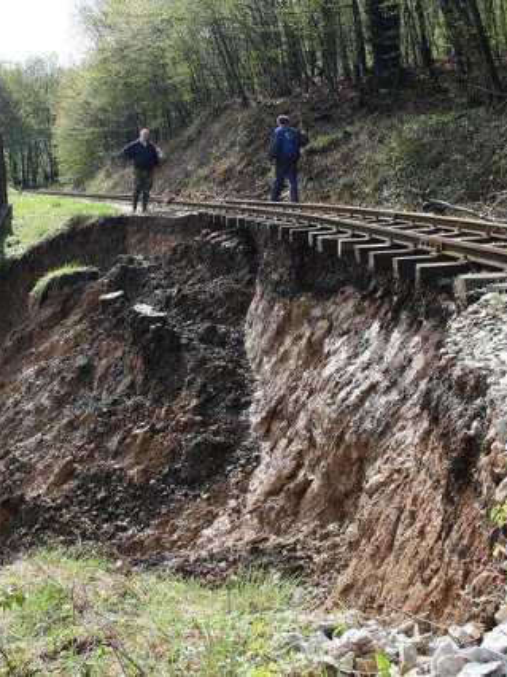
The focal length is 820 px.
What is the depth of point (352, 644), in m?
3.578
